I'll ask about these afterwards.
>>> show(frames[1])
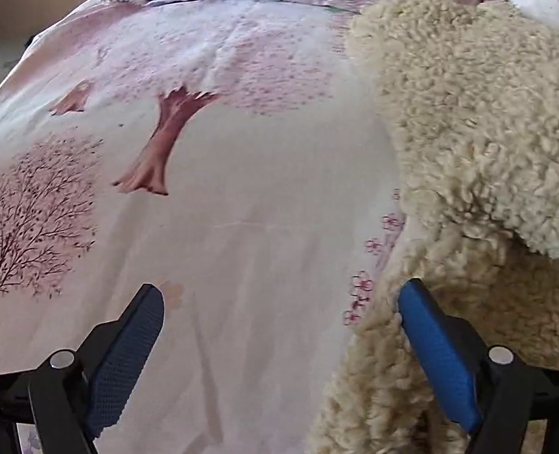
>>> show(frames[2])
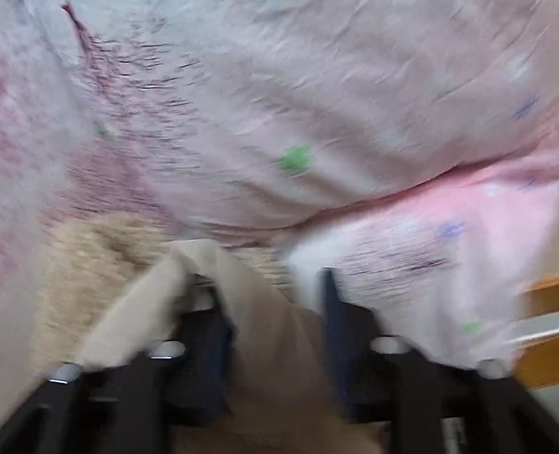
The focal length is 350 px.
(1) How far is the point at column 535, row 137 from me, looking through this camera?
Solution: about 255 millimetres
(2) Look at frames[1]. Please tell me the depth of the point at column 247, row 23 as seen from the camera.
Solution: about 296 millimetres
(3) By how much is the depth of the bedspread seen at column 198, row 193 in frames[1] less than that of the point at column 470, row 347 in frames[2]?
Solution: 178 millimetres
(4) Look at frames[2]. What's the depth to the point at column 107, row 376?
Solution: about 76 millimetres
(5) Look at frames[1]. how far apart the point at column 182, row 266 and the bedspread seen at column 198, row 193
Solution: about 46 millimetres
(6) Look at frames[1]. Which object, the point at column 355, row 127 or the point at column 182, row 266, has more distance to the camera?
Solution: the point at column 355, row 127
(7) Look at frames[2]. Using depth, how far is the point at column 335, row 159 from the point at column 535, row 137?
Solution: about 201 millimetres
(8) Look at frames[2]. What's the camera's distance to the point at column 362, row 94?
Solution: about 204 millimetres
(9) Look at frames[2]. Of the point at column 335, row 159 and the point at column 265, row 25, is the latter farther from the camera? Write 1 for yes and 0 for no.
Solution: 0
